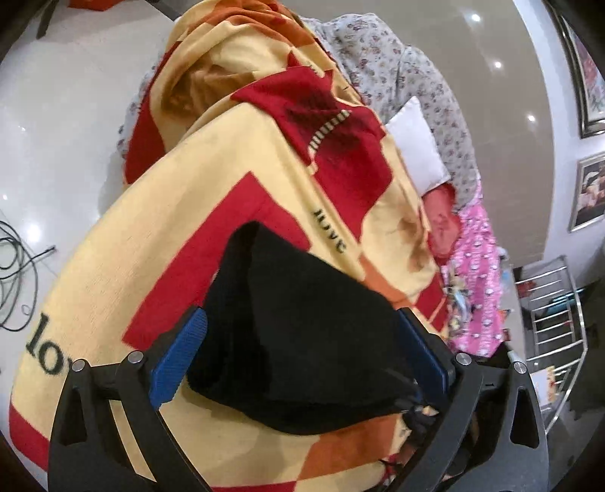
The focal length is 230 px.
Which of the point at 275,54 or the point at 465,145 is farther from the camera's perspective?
the point at 465,145

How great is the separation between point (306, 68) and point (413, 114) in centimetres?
70.2

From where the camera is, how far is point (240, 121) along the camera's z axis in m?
0.190

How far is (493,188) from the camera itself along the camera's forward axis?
1169 millimetres

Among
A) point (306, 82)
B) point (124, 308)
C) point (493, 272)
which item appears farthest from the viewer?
point (493, 272)

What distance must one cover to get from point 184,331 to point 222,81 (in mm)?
315

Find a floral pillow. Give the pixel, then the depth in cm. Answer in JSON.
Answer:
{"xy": [408, 75], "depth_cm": 65.7}

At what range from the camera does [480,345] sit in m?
0.893

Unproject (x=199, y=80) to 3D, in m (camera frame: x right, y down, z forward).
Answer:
(-0.144, -0.239, 0.248)

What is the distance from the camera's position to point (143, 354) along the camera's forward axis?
67 millimetres

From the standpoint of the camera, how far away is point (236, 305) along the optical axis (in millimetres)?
135

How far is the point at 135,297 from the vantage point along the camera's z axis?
0.323 ft

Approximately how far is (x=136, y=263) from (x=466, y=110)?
152.4 centimetres

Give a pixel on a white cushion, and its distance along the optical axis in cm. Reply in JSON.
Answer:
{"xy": [415, 139], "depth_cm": 73.5}

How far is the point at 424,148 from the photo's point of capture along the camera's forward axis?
2.501 ft

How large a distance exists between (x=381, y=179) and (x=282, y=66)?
0.746ft

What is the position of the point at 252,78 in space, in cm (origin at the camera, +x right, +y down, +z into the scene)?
(-6.2, -22.3, 24.4)

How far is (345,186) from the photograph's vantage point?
1.010 ft

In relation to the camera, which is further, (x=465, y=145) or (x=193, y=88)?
(x=465, y=145)

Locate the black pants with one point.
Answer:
[298, 322]
